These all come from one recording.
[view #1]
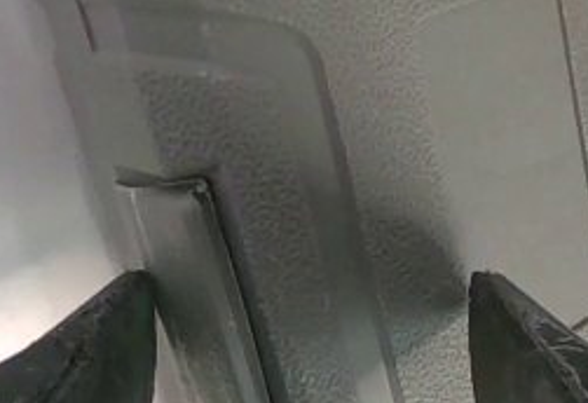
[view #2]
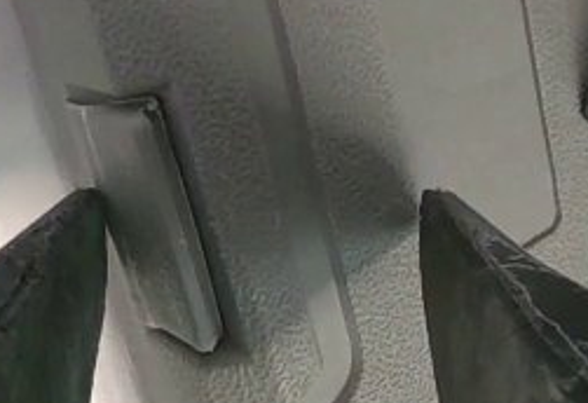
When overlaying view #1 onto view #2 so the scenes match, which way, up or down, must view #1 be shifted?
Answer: up
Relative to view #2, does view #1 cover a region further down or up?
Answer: up
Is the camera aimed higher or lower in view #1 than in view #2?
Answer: higher
